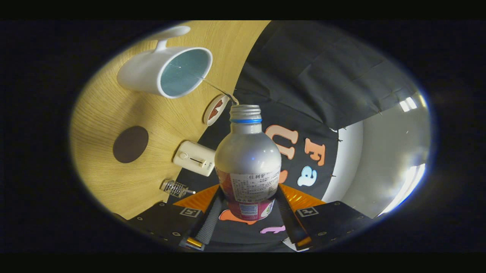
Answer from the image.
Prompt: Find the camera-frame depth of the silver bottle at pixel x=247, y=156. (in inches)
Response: 4 inches

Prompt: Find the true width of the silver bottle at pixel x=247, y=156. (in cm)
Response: 6 centimetres

